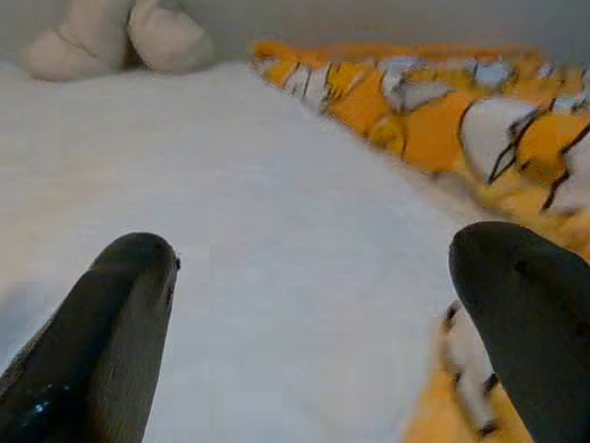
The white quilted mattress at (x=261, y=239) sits 47.9 cm from the camera.
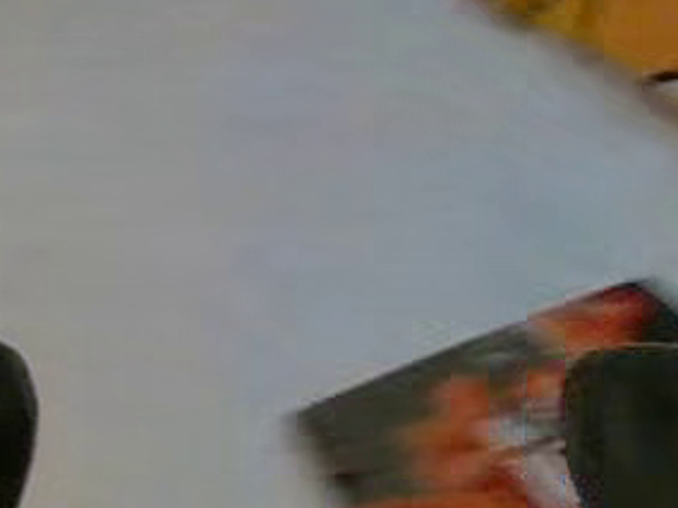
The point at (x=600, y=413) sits 10.1 cm from the camera.
